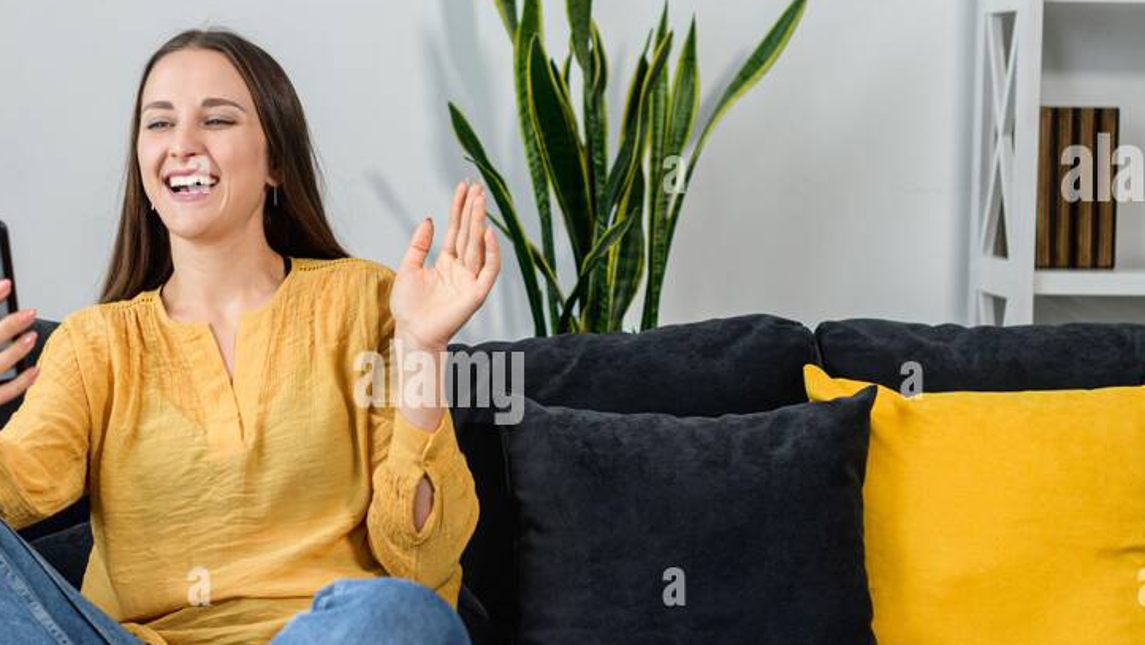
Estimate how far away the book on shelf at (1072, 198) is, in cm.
324.2
